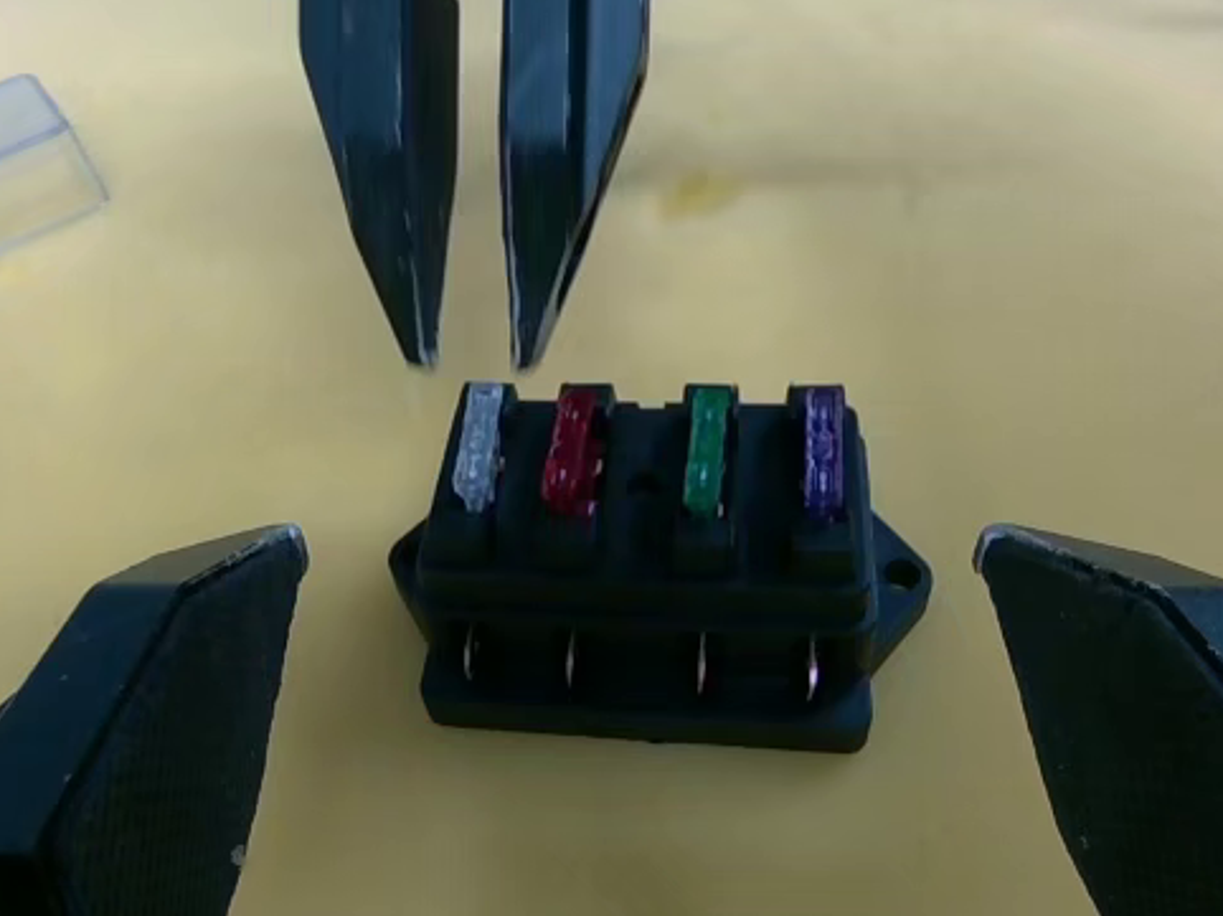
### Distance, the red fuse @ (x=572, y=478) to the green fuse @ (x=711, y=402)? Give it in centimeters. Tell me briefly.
The red fuse @ (x=572, y=478) and the green fuse @ (x=711, y=402) sit about 2.1 centimeters from each other.

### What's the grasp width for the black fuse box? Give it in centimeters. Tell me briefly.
The width of the black fuse box is 4.6 centimeters.

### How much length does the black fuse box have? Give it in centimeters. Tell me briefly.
Tip to tip, the black fuse box measures about 8.0 centimeters.

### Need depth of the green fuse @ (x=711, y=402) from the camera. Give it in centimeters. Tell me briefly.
Along the camera's viewing axis, the green fuse @ (x=711, y=402) is 13.2 centimeters out.

